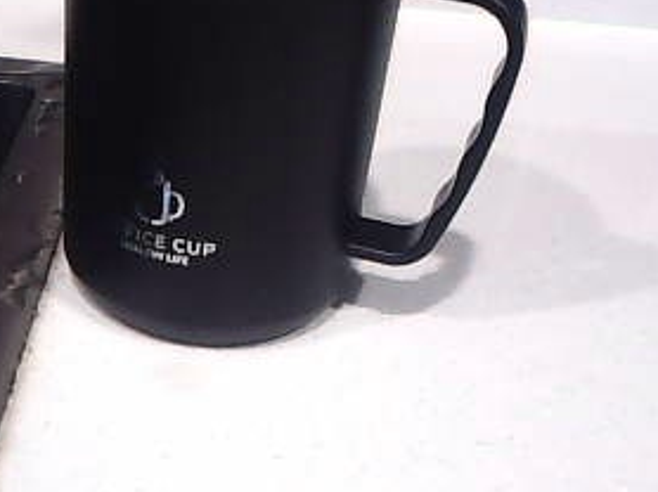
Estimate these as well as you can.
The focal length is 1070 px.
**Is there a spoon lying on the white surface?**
No, there is no spoon in view.

**Let me know the depth of the spot at (405, 251).**
Approx. 29 cm.

**Looking at this photo, what's the depth of the mug @ (237, 102)?**
Approx. 25 cm.

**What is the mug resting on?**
The mug is resting on a white surface.

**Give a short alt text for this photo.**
Black mug on a white surface

